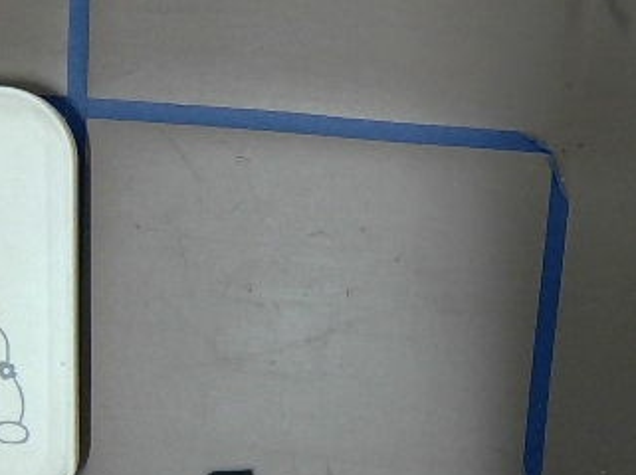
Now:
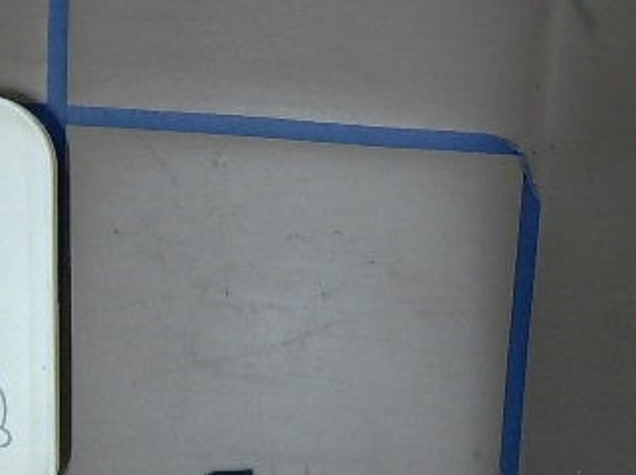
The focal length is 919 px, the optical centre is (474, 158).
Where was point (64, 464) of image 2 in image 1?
[83, 460]
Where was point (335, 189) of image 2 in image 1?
[361, 185]
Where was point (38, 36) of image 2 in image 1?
[59, 27]
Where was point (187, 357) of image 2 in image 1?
[208, 354]
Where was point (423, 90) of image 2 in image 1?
[451, 86]
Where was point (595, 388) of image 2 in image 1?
[620, 389]
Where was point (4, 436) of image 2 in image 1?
[22, 432]
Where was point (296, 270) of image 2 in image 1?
[320, 267]
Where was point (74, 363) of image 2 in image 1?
[93, 359]
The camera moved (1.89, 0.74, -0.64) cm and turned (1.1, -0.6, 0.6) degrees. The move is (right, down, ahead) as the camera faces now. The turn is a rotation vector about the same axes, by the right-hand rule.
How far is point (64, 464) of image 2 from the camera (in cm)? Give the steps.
In image 1: (83, 460)
Lens distortion: small
With the camera's turn undone = (83, 460) rotated by (-1.1, 0.6, -0.6) degrees = (95, 482)
Parallax in x = 95 − 64 = 31 px
Pixels from centre = 95 − 474 = -379 px
Depth = (focal length × move right − pixels from centre × move ahead) / parallax = (919 × 1.89 − (-379) × (-0.64)) / 31 = (1736.91 − 242.56) / 31 = 1494.35 / 31 = 48.2 cm
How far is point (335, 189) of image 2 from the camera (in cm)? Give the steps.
In image 1: (361, 185)
Lens distortion: small
With the camera's turn undone = (361, 185) rotated by (-1.1, 0.6, -0.6) degrees = (371, 204)
Parallax in x = 371 − 335 = 36 px
Pixels from centre = 371 − 474 = -103 px
Depth = (focal length × move right − pixels from centre × move ahead) / parallax = (919 × 1.89 − (-103) × (-0.64)) / 36 = (1736.91 − 65.92) / 36 = 1670.99 / 36 = 46.4 cm
